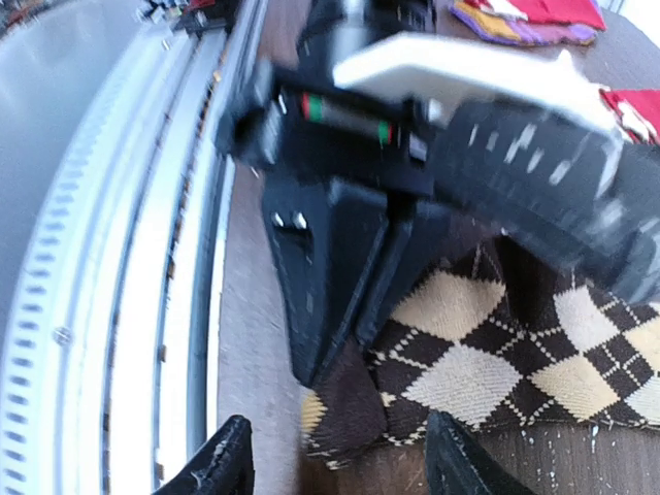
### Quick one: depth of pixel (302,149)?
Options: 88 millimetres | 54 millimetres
88 millimetres

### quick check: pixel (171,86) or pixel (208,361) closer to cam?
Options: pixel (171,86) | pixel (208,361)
pixel (208,361)

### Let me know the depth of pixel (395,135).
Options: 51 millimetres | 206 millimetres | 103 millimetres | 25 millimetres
103 millimetres

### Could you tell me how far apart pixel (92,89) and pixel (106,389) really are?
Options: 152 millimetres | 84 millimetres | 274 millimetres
274 millimetres

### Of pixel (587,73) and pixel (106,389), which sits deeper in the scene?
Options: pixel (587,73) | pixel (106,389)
pixel (587,73)

